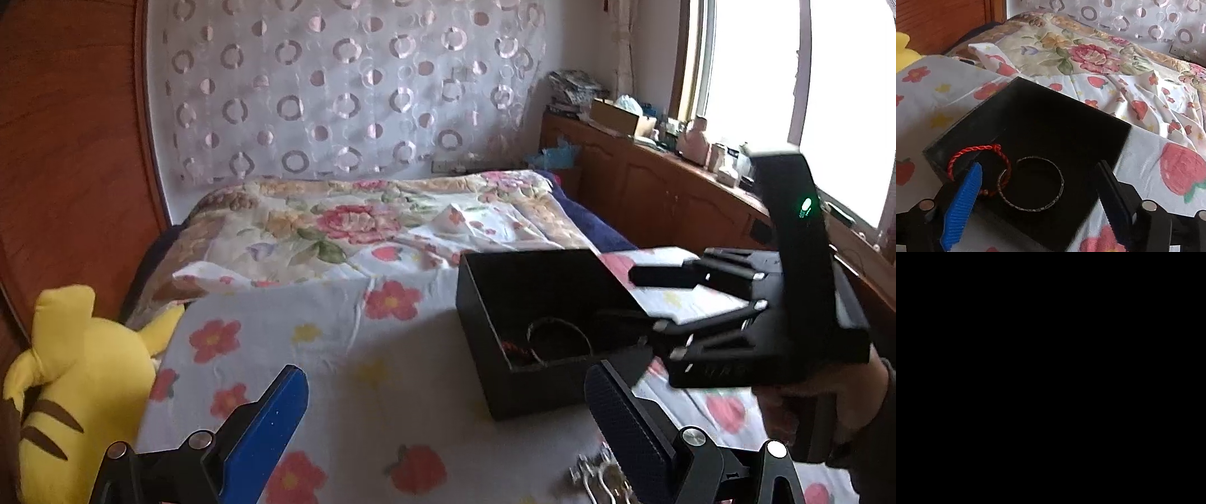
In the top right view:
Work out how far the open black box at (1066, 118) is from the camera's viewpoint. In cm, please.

20.0 centimetres

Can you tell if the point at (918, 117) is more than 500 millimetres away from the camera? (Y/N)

N

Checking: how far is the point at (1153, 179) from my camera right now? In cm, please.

20.2 centimetres

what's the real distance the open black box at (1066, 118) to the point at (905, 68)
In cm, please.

34.0 centimetres

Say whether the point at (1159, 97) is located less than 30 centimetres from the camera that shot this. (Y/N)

N

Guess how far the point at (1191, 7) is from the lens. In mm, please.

1254 millimetres

